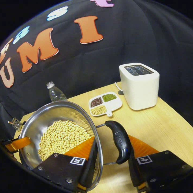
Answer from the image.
Measured from the camera, the farther of the pot at pixel 50,118 and pixel 83,43 is pixel 83,43.
The photo places the white toaster at pixel 140,85 at a depth of 247 mm.
The camera depth at pixel 61,115 is 227 mm.
